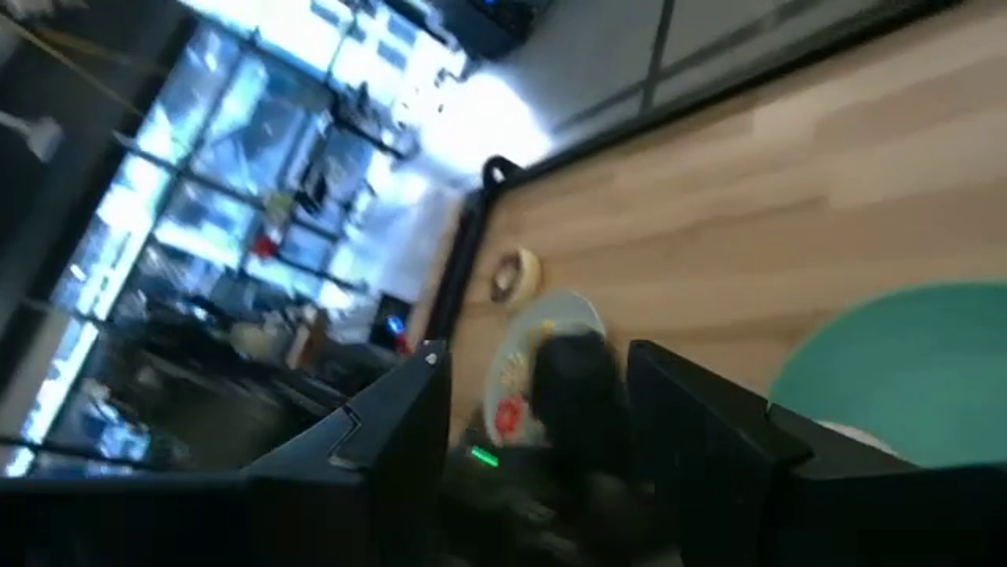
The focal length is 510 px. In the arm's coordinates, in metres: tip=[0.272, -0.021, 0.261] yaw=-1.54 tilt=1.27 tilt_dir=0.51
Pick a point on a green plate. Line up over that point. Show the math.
Green plate: pixel (897, 375)
Where the gripper would land: right of the picture
Offset right in the picture ≈ -0.016 m
Offset up in the picture ≈ 0.082 m
Picture right, in the arm's axes = (cos(yaw), sin(yaw)) = (cos(-1.54), sin(-1.54)) = (0.031, -1.000)
Picture up, in the arm's axes = (-sin(yaw), cos(yaw)) = (1.000, 0.031)
Move = offset right × picture right + offset up × picture up = -0.016 × (0.031, -1.000) + 0.082 × (1.000, 0.031) = (0.082, 0.019) m
Goal = tip + move = (0.272, -0.021) + (0.082, 0.019) = (0.354, -0.002) m
Distance to move = √(0.082² + 0.019²) = 0.084 m
Lined up before moving (within 0.02 m)? 0.084 ≥ 0.02, so no
